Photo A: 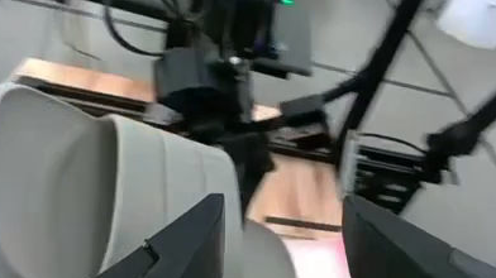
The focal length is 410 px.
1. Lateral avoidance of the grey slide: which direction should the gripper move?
right
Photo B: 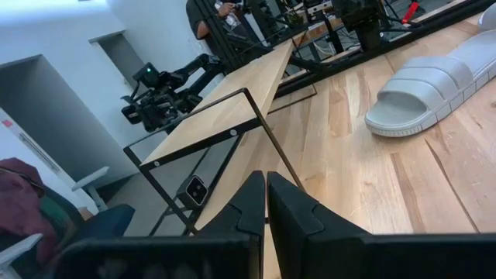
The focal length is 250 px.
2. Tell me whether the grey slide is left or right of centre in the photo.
right
